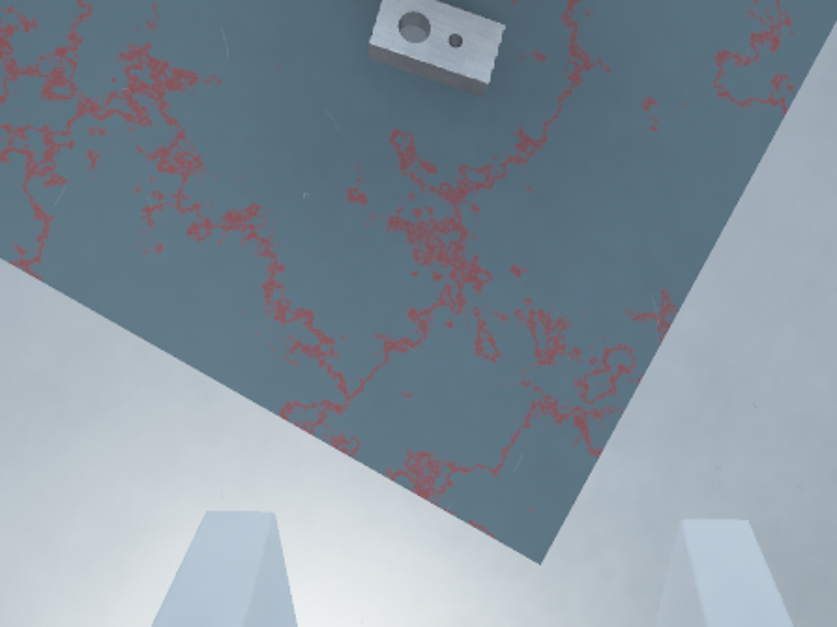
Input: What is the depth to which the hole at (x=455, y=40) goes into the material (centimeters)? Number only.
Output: 1.2
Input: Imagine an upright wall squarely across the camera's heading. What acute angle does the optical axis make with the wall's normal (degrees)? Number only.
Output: 81
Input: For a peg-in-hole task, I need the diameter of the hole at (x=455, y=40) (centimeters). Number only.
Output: 0.7
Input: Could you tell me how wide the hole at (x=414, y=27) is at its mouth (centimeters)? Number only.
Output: 1.6
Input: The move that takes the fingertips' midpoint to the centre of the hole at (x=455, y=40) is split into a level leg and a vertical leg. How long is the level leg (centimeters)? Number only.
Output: 21.2
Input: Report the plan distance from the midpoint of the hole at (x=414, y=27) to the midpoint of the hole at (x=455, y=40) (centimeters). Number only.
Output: 2.1
